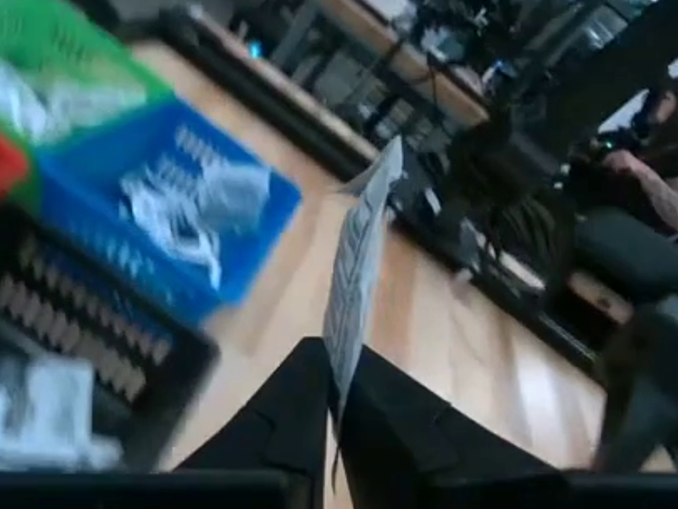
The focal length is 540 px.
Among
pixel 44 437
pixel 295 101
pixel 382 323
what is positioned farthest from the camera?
pixel 295 101

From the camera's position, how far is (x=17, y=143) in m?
0.228

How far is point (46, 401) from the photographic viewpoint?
0.202 m

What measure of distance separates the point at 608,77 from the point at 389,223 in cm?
23.8

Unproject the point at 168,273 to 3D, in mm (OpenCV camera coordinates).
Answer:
(-80, 9, 245)

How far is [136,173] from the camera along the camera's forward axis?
354 mm

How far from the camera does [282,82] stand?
28.25 inches

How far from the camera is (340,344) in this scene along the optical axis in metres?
0.096

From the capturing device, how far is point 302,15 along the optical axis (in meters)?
1.696

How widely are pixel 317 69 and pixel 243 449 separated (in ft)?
9.618

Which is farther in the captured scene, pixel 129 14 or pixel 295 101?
pixel 295 101

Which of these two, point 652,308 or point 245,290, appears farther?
point 245,290

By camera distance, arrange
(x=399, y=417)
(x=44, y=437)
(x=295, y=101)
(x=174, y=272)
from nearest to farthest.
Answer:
(x=399, y=417) < (x=44, y=437) < (x=174, y=272) < (x=295, y=101)

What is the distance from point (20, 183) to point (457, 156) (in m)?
0.458

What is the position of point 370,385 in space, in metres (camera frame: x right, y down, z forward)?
(0.005, 0.020, 0.083)

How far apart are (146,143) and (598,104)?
1.335ft

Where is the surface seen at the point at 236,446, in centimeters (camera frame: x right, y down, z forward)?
(-1.2, 2.3, 6.2)

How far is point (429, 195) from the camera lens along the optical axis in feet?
2.033

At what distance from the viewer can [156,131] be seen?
355 millimetres

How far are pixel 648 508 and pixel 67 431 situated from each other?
0.212 m

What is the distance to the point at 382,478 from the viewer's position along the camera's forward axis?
0.074 meters

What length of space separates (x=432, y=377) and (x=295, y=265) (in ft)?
0.453

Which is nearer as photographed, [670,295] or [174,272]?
[670,295]
